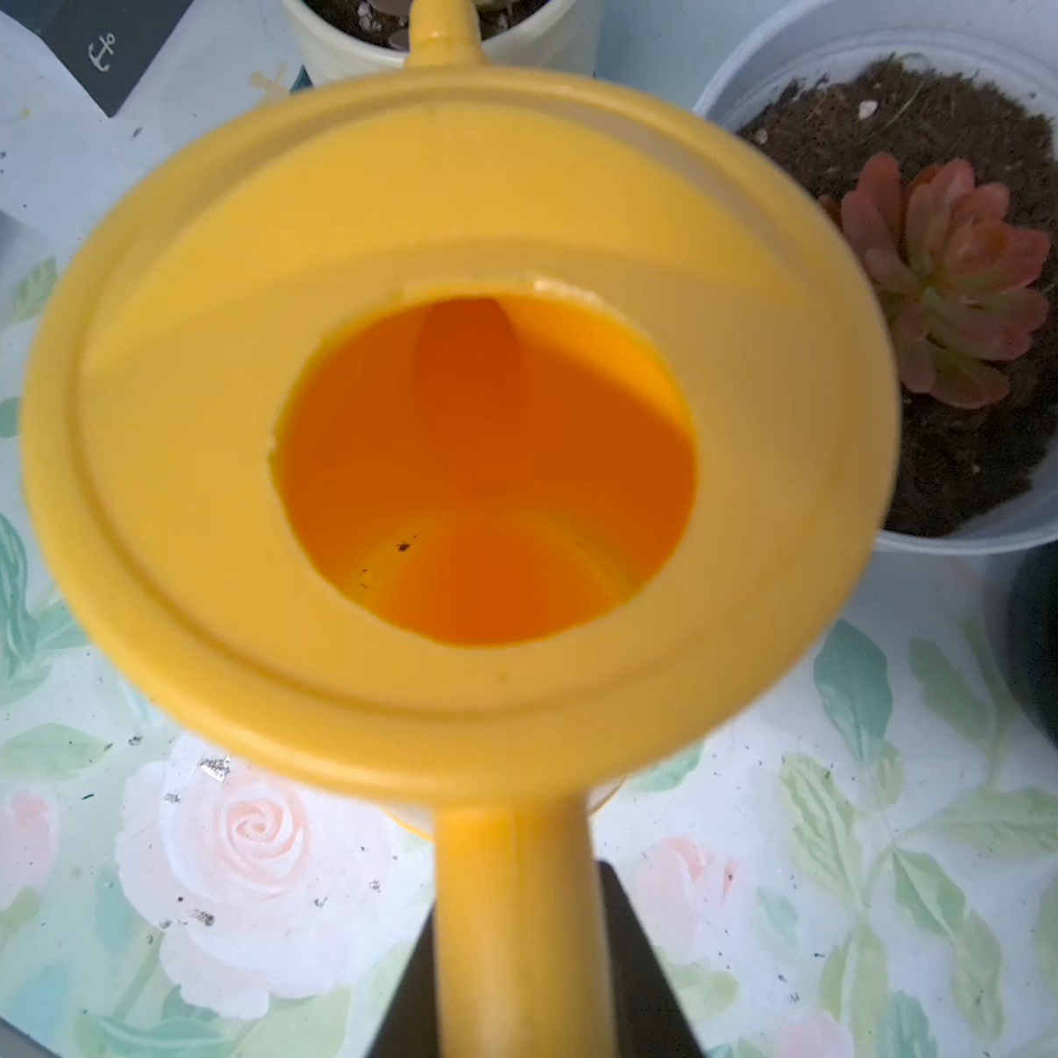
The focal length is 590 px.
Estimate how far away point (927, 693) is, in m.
0.246
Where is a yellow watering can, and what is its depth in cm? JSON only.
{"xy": [467, 240], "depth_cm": 6.4}
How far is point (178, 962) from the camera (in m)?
0.240
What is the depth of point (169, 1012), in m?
0.239
